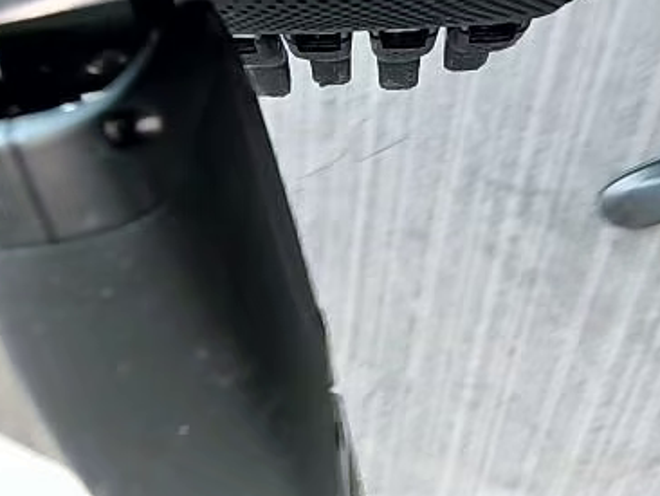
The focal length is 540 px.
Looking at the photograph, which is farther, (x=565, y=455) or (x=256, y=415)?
(x=565, y=455)

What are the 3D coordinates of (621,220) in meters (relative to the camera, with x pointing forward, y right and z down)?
(0.635, 0.345, -0.032)

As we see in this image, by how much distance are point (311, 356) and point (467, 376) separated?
0.80 metres

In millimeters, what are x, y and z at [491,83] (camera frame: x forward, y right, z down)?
(633, 192, -195)

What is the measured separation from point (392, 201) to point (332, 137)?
121 millimetres

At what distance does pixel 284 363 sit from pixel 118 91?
0.03 meters

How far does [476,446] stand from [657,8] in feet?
2.16

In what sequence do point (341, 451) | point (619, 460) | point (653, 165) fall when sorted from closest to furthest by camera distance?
point (341, 451) → point (653, 165) → point (619, 460)

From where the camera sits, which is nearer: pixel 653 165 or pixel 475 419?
pixel 653 165

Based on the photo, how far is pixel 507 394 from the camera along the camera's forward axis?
32.01 inches

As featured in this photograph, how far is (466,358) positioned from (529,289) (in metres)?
0.15

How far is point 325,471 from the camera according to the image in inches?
2.93

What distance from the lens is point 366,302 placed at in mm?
846

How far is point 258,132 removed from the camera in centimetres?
6.5

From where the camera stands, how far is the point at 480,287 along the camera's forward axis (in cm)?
76.0

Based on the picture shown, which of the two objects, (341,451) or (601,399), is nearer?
(341,451)

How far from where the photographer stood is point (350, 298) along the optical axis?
857 mm

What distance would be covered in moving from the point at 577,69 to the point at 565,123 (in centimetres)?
6.3

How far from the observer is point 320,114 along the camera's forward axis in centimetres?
74.5

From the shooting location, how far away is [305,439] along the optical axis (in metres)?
0.07

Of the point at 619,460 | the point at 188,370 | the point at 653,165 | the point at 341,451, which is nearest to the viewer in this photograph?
the point at 188,370

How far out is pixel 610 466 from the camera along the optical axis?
0.79m

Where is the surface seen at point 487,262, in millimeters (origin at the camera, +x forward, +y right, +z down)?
(739, 213, 20)
